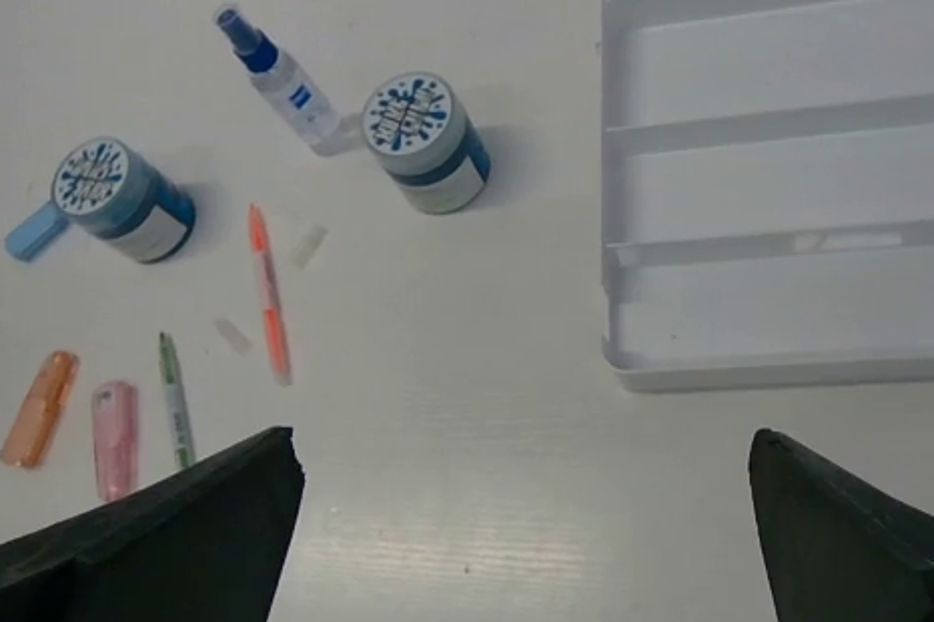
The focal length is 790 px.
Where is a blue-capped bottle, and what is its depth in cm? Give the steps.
Location: (279, 81)
Endpoints: (219, 9), (341, 150)
Apparent size = √((341 − 219)² + (150 − 9)²) = 186 px
True size ≈ 12.7 cm
Depth = focal length × true size ÷ apparent size = 790 × 12.7 ÷ 186 = 53.9 cm
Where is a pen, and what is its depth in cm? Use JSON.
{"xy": [275, 328], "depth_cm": 53.4}
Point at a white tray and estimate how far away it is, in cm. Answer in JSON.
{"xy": [852, 193], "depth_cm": 46.9}
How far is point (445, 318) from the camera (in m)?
0.51
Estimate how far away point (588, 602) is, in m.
0.43
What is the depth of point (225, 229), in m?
0.57
